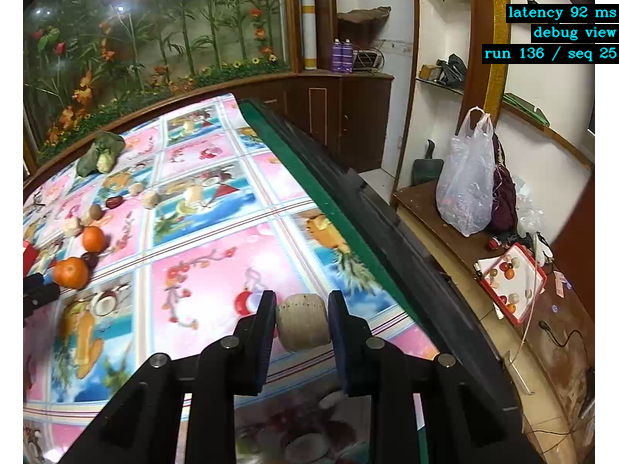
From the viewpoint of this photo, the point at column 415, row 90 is 86.2 cm away.
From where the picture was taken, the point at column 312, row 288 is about 16.4 cm away.
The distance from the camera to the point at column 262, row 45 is 99.0 cm.
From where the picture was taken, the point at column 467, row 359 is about 11.1 cm away.
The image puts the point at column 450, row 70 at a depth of 71.0 cm.
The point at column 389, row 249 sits 18.3 cm from the camera.
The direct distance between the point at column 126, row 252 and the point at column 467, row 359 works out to 30.4 cm.
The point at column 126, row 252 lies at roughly 19.2 cm from the camera.
